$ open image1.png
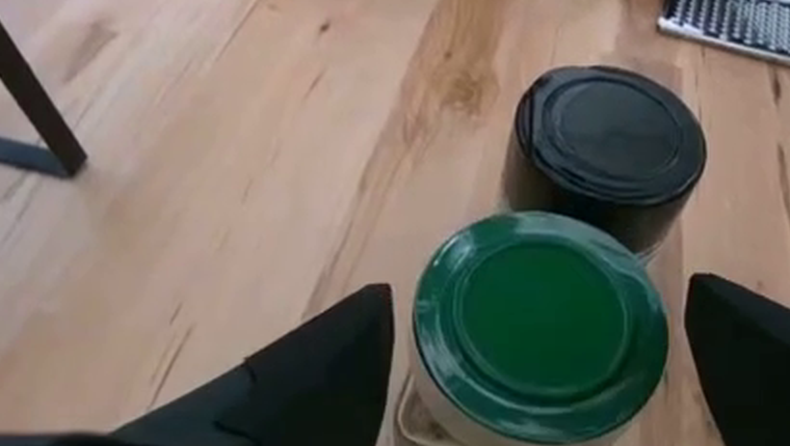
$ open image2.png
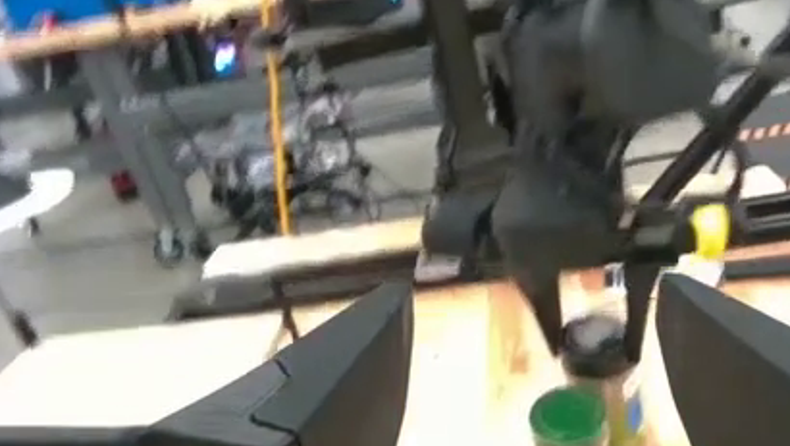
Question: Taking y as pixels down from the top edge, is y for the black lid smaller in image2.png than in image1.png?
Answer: no

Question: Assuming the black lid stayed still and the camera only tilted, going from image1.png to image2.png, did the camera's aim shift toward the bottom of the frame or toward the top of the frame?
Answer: toward the top of the frame

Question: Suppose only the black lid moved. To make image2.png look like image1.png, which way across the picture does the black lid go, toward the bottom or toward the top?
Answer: toward the top

